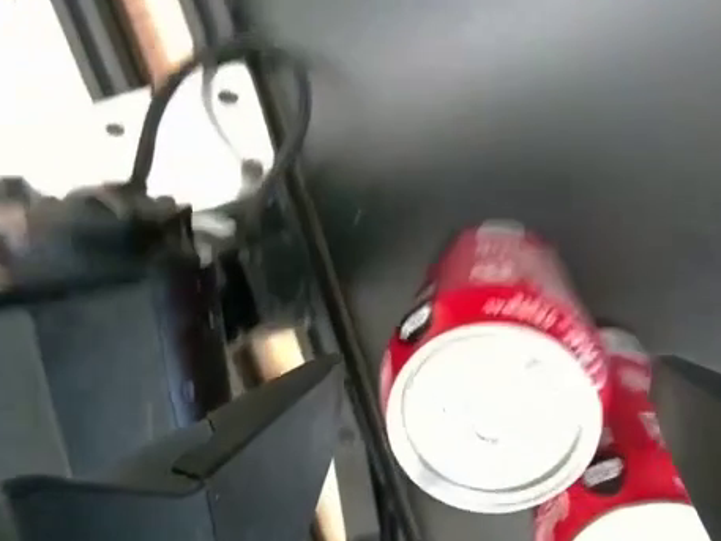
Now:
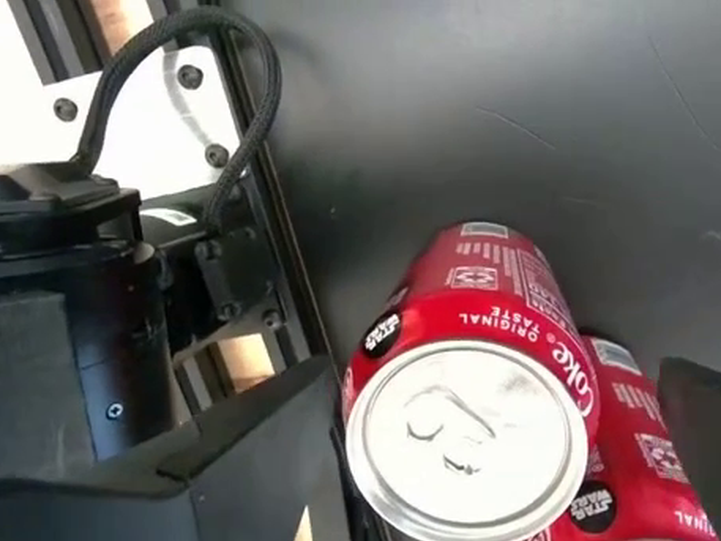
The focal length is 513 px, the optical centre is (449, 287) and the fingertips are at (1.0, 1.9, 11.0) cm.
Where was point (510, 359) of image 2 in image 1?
[529, 343]
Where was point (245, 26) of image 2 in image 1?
[277, 54]
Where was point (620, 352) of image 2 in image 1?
[629, 338]
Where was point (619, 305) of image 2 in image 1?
[625, 295]
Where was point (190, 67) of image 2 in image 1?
[227, 91]
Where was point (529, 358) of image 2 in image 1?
[546, 342]
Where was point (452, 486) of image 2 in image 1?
[479, 455]
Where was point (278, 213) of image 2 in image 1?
[308, 219]
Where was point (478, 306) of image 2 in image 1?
[499, 297]
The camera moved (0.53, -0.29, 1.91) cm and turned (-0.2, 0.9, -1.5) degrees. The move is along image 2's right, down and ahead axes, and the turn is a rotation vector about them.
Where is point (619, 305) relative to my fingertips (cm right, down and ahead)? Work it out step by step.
Same point in image 1: (625, 295)
Lens distortion: small
Corrected for the turn = (625, 295) rotated by (0.2, -0.9, 1.5) degrees = (616, 298)
Shift in y = 298 - 305 = -7 px, too small to triangulate
Estimated depth ≈ 23.4 cm
Right of the camera = (x - centre x) * depth / focal length = (619 - 449) * 23.4 / 513 = 7.8 cm
Down from the camera = (y - centre y) * depth / focal length = (305 - 287) * 23.4 / 513 = 0.8 cm
From the fingertips = (right, down, depth) - fingertips = (7.8, 0.8, 23.4) - (1.0, 1.9, 11.0) = (6.8, -1.1, 12.4) cm
Would closing now pinch that exact spot? no
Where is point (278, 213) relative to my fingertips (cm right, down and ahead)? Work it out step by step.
Same point in image 1: (308, 219)
Lens distortion: small
Corrected for the turn = (308, 219) rotated by (0.2, -0.9, 1.5) degrees = (301, 213)
Shift in x = 301 - 278 = 23 px
Pixels from centre = 301 - 449 = -148 px
Depth = (focal length * move right - pixels from centre * move ahead) / shift = (513 * 0.53 - (-148) * 1.91) / 23 = (271.89 - (-282.68)) / 23 = 554.57 / 23 = 24.1 cm
Right of the camera = (x - centre x) * depth / focal length = (278 - 449) * 24.1 / 513 = -8.0 cm
Down from the camera = (y - centre y) * depth / focal length = (213 - 287) * 24.1 / 513 = -3.5 cm
From the fingertips = (right, down, depth) - fingertips = (-8.0, -3.5, 24.1) - (1.0, 1.9, 11.0) = (-9.0, -5.4, 13.1) cm
Would closing now pinch that exact spot? no
